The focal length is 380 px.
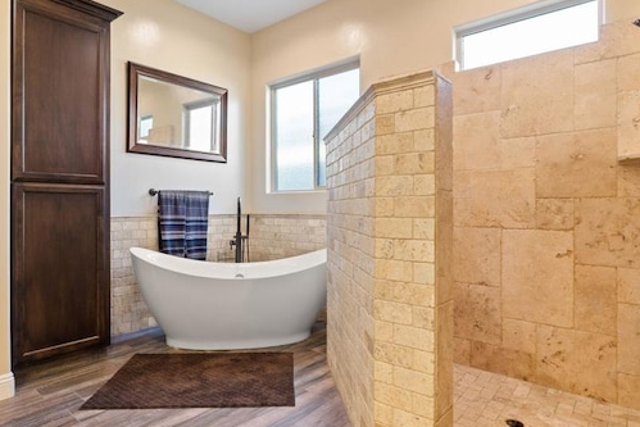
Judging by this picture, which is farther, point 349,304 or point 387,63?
point 387,63

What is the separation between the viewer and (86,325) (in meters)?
2.70

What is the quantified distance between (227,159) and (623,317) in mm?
3375

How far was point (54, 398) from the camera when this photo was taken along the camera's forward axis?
2075 mm

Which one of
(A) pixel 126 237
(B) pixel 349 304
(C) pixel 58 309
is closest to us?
(B) pixel 349 304

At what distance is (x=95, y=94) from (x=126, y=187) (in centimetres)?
80

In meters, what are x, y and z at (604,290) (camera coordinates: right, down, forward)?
(1.57, 0.42, 2.26)

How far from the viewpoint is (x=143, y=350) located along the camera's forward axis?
9.21ft

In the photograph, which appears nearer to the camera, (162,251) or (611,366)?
(611,366)

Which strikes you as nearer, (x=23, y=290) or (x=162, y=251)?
(x=23, y=290)

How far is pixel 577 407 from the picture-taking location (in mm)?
2201

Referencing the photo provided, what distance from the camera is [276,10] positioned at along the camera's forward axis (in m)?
3.76

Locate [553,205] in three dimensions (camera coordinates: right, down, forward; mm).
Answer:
(1384, -49, 2400)

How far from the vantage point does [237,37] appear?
4.11 meters

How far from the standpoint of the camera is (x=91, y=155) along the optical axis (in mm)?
2689

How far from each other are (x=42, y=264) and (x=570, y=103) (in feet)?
11.3

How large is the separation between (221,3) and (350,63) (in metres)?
1.36

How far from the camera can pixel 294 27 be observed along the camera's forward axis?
12.8 ft

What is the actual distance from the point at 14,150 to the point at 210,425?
2.05 m

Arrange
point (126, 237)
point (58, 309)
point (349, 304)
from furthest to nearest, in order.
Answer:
point (126, 237), point (58, 309), point (349, 304)

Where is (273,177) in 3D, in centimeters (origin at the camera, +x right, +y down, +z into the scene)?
(-52, -40, 418)

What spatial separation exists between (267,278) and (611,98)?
7.66 feet

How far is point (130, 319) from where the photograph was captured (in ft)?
10.4
